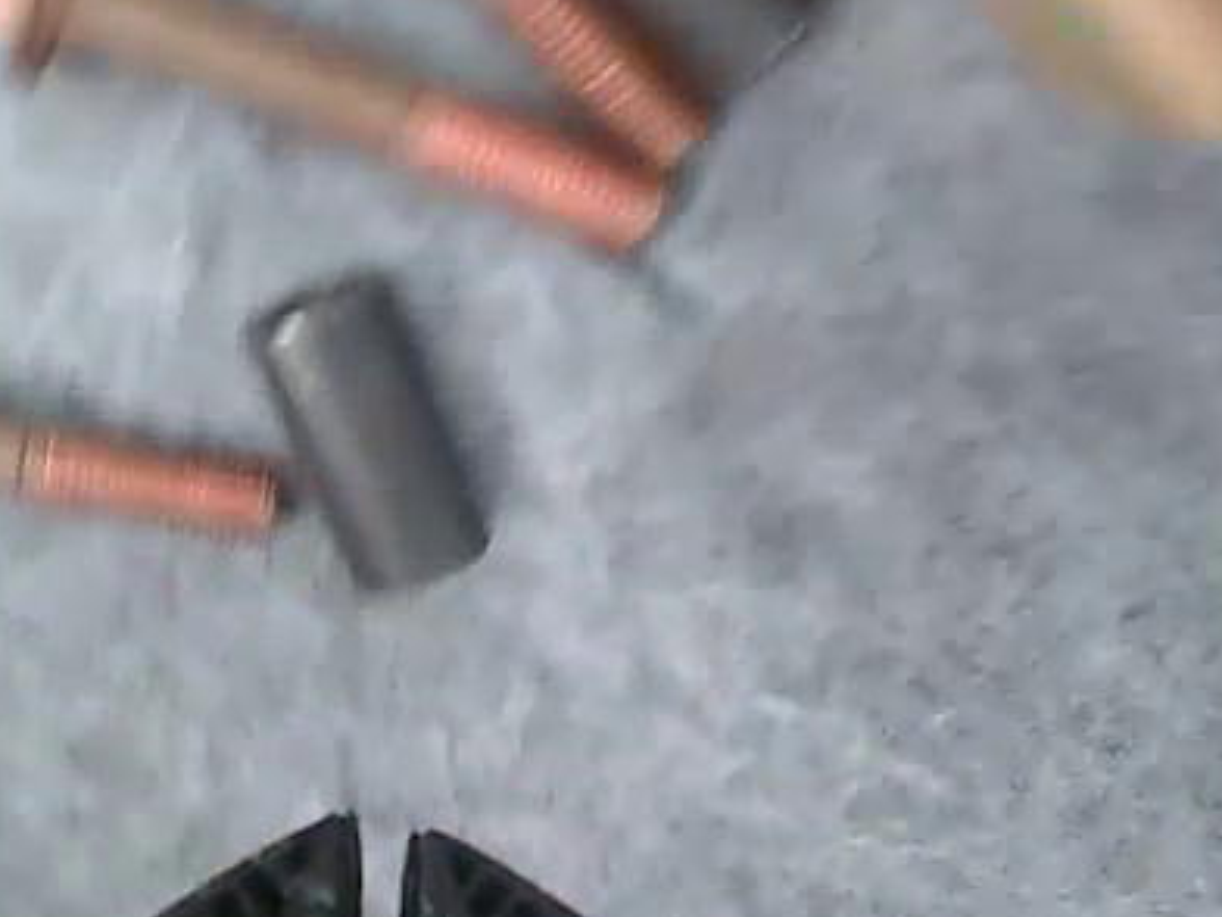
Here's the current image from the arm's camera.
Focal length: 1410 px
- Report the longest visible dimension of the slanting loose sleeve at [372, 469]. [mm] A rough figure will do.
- 37 millimeters
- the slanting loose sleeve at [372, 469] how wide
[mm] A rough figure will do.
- 19 millimeters
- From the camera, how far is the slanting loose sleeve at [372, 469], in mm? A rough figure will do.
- 163 millimeters
